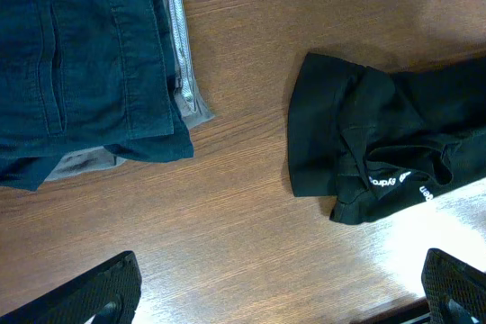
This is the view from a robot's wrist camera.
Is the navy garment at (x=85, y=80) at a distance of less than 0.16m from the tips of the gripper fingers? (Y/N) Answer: N.
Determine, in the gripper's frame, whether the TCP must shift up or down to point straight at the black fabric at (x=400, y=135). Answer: Down.
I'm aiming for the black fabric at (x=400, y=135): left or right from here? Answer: Right.
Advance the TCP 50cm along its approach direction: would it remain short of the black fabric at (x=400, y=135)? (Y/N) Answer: N.
